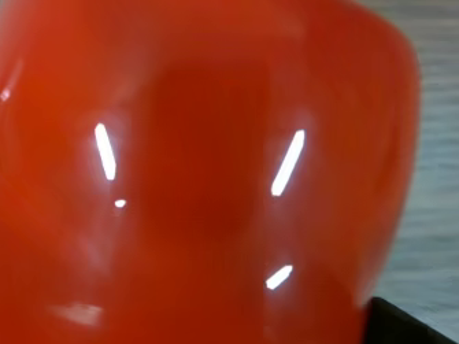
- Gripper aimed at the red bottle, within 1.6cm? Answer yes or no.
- no
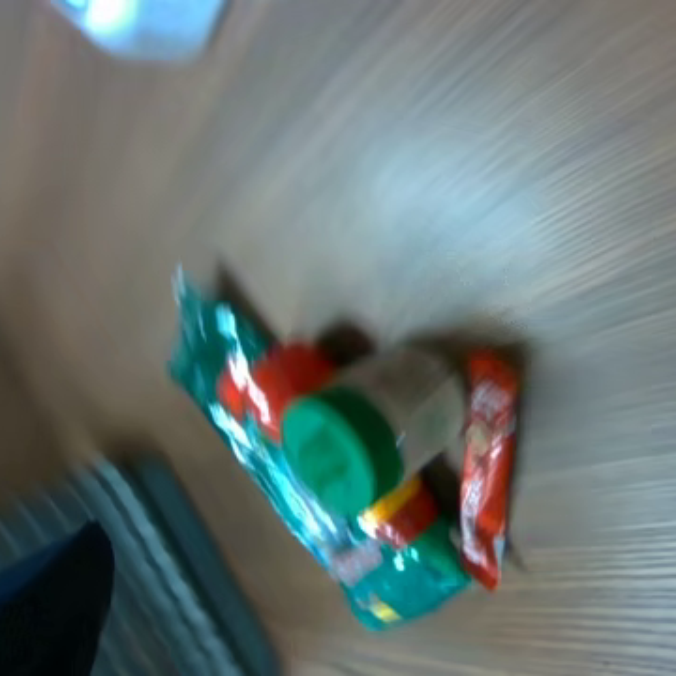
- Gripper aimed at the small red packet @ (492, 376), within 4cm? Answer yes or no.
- no
